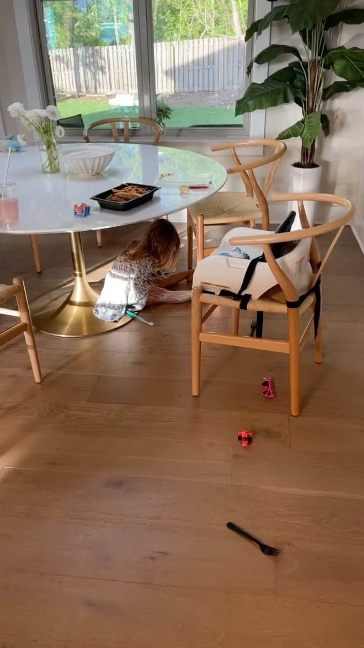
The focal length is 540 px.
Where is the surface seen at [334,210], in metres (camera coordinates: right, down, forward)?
(1.11, -0.82, 3.92)

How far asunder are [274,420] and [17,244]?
94.9 inches

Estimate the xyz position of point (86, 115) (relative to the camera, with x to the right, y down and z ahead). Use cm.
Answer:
(-71, -156, 405)

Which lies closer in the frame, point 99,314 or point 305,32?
point 99,314

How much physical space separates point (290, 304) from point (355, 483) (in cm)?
62

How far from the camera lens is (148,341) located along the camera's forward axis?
2.54 m

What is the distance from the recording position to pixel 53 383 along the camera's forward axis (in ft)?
7.43

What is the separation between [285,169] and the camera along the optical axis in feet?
12.7

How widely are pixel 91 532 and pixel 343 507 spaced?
0.77 m

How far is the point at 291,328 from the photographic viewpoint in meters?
1.89

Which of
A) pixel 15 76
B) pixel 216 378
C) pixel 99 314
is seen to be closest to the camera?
pixel 216 378

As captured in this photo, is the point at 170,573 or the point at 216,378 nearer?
the point at 170,573

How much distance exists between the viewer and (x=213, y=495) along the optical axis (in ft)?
5.62

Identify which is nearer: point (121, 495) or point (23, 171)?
point (121, 495)

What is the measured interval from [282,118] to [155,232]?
159 cm

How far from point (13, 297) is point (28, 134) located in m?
1.61

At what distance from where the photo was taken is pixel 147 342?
254 centimetres

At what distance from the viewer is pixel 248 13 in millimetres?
3623

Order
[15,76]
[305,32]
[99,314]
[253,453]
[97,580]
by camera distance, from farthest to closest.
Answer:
1. [15,76]
2. [305,32]
3. [99,314]
4. [253,453]
5. [97,580]

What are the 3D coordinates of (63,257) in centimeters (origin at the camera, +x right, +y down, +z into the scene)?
(-77, -43, 350)

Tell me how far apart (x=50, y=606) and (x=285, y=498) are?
0.75m

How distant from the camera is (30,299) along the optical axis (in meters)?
2.96

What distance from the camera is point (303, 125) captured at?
10.9 feet
